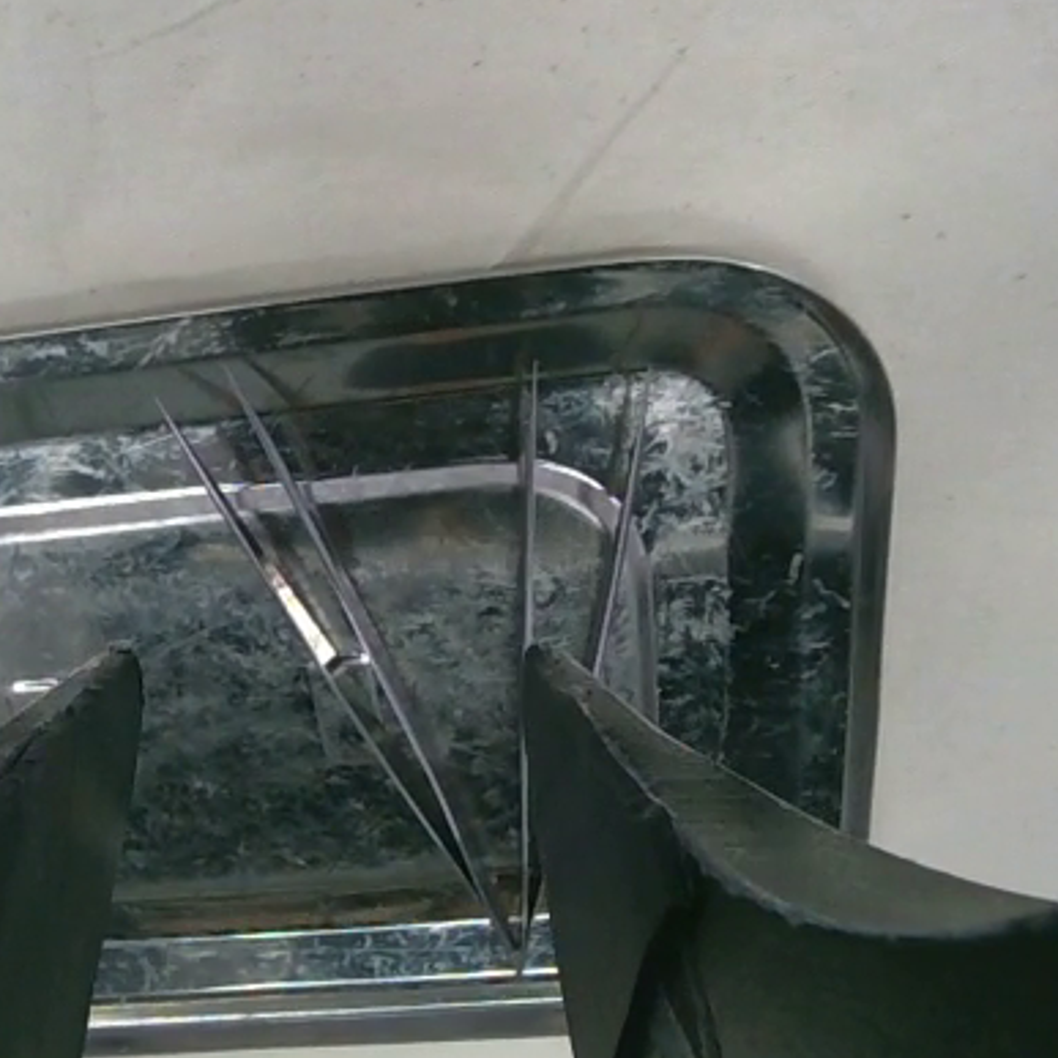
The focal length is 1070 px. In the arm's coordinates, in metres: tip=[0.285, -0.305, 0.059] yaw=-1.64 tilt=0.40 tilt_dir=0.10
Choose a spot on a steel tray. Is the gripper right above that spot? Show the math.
Steel tray: at (285, 906)
Spot straight below the gripper: (359, 530)
Error right in the image ≈ -0.016 m
Error up in the image ≈ -0.090 m
Image right, in the arm's axes = (cos(yaw), sin(yaw)) = (cos(-1.64), sin(-1.64)) = (-0.069, -0.998)
Image up, in the arm's axes = (-sin(yaw), cos(yaw)) = (0.998, -0.069)
Move = error right × image right + error up × image up = -0.016 × (-0.069, -0.998) + (-0.090) × (0.998, -0.069) = (-0.089, 0.022) m
Target = tip + move = (0.285, -0.305) + (-0.089, 0.022) = (0.196, -0.283) m
Distance to move = √((-0.089)² + 0.022²) = 0.092 m
Lined up (within 0.02 m)? 0.092 ≥ 0.02, so no
